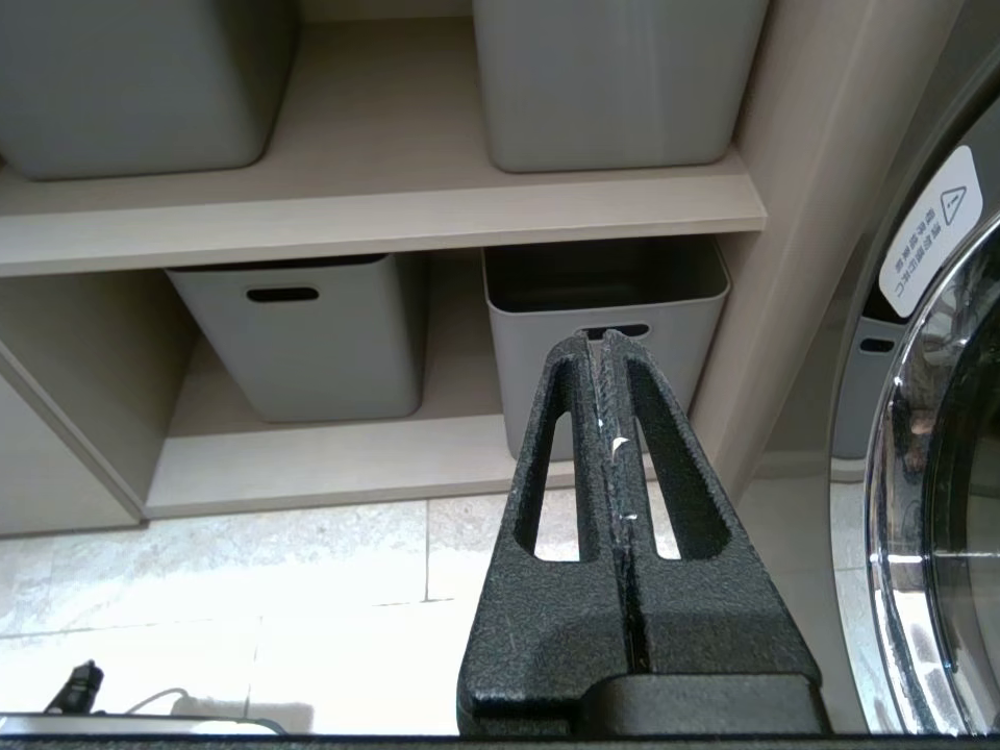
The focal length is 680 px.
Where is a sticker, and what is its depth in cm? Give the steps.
Position in the image: (943, 217)
Endpoints: (885, 295), (975, 171)
Size in pixels = sqrt((975 - 885)^2 + (295 - 171)^2) = 153 px
Physical size ≈ 8.0 cm
Distance = focal length * physical size / size in pixels = 680 * 8.0 / 153 = 35.6 cm
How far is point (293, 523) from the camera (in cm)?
87.9
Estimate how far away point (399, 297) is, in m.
0.773
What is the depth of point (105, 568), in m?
0.837
